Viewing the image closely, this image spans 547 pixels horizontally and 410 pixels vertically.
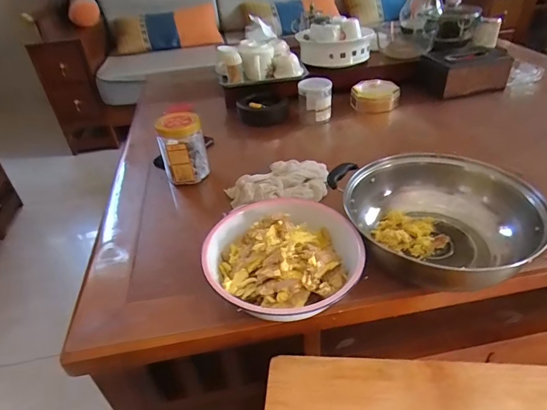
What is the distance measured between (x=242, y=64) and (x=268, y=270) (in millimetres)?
790

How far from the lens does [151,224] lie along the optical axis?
74.8 centimetres

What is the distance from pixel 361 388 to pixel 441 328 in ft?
1.14

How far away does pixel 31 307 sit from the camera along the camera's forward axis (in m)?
1.27

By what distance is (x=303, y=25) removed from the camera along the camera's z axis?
4.730 ft

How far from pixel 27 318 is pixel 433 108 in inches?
55.91

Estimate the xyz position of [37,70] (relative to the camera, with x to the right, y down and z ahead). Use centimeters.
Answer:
(-110.5, -63.0, 177.6)

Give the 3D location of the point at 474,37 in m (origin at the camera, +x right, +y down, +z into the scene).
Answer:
(0.637, -0.531, 1.204)

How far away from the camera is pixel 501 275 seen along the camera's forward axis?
475 mm

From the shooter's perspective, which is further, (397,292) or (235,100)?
(235,100)

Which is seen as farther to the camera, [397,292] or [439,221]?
[439,221]

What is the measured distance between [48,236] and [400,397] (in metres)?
1.82

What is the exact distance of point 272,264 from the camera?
1.642 ft

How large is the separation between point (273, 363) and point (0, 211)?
4.994ft

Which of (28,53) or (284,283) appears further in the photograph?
(28,53)

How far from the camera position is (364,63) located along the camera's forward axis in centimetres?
116.3

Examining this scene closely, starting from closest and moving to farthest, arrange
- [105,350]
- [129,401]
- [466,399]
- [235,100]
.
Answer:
[466,399], [105,350], [129,401], [235,100]

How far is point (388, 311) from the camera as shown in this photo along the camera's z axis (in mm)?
532

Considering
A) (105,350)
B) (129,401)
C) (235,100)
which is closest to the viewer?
(105,350)

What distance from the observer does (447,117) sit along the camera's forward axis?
1.06 meters

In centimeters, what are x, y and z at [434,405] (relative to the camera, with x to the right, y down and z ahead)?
(17.7, 22.0, 41.7)

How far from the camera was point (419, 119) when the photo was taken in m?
1.07

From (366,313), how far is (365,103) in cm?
69.7
